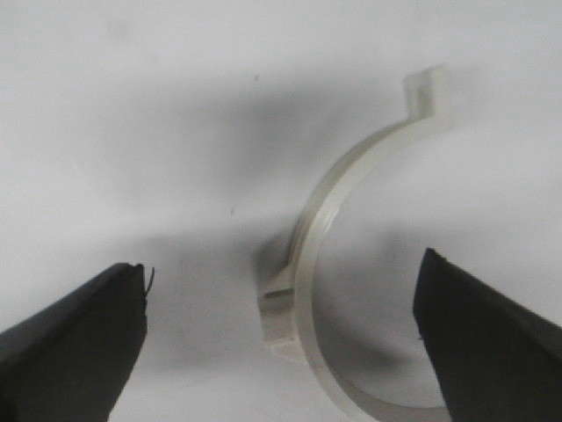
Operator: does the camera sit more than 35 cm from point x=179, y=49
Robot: nope
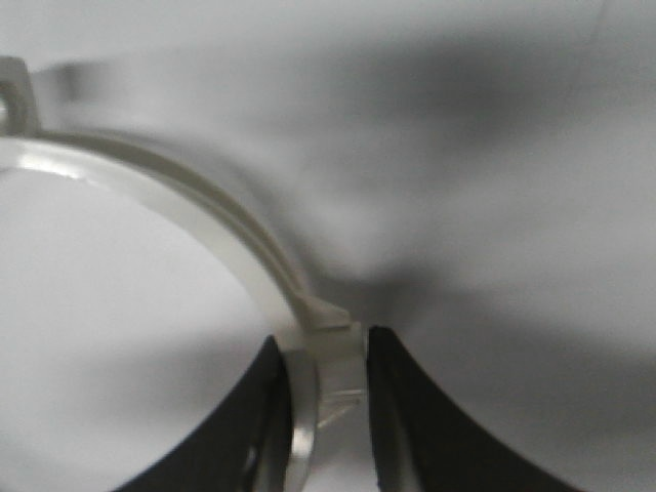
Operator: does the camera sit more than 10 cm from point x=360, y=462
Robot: nope
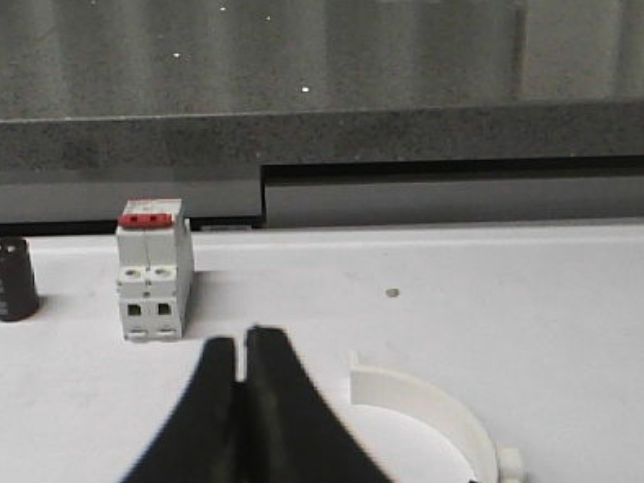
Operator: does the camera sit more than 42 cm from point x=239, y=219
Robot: yep
